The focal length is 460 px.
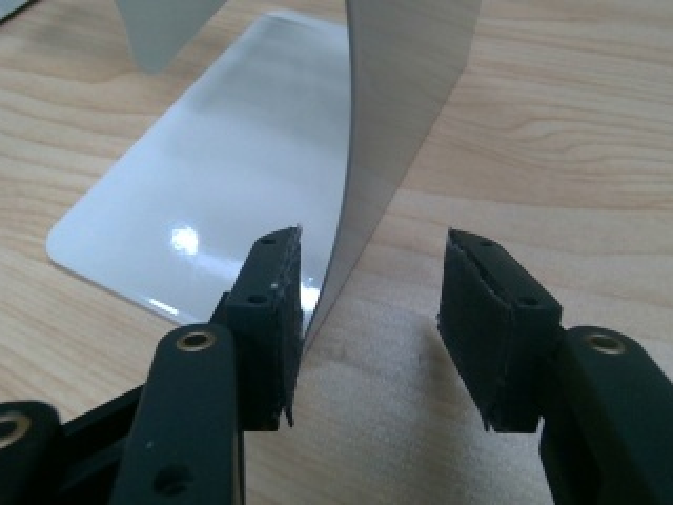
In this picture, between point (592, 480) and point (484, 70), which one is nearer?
point (592, 480)

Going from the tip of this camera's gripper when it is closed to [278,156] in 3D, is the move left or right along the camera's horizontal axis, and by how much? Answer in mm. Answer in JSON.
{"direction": "left", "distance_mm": 28}

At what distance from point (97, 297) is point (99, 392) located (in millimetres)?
27

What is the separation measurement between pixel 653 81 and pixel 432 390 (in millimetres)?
146

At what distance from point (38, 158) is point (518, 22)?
192 millimetres

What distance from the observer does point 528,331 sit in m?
0.071

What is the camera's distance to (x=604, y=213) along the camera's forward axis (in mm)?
135

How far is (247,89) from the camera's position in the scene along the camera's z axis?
0.555 feet

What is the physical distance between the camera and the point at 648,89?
0.540 ft

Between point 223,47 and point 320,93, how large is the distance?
0.171 ft

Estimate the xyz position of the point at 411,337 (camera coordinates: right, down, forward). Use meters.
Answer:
(0.019, 0.022, 0.115)

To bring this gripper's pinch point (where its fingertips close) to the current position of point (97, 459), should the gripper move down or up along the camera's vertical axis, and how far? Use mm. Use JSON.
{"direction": "down", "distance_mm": 18}

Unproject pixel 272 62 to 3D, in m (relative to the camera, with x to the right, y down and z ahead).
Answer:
(-0.025, -0.074, 0.178)

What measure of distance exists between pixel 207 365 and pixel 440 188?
0.325ft

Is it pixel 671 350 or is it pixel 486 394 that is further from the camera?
pixel 671 350

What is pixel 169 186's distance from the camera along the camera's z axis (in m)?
0.144

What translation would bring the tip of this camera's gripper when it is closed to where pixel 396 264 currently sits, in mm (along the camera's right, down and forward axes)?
(8, -5, 15)

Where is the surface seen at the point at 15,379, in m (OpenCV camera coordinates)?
(-0.080, 0.032, 0.112)

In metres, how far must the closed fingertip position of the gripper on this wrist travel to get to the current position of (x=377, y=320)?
0.011

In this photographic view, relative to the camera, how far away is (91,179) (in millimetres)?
148

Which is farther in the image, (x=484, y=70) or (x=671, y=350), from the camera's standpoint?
(x=484, y=70)

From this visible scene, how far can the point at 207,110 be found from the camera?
0.536 feet

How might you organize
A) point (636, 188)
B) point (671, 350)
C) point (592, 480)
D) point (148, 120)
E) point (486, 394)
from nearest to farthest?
point (592, 480), point (486, 394), point (671, 350), point (636, 188), point (148, 120)

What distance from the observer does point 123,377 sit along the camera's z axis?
0.112 meters

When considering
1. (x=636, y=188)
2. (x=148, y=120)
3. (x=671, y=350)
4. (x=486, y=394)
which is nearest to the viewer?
(x=486, y=394)

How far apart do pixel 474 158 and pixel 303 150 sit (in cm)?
5.6

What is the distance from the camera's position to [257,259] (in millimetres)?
87
